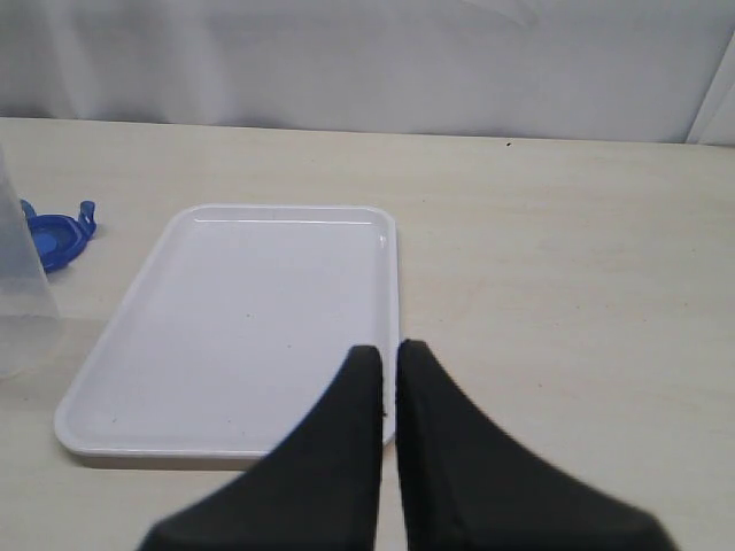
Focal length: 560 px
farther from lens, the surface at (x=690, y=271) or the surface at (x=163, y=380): the surface at (x=690, y=271)
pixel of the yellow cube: no yellow cube in this image
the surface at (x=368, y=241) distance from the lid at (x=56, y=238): 272 mm
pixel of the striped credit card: no striped credit card in this image
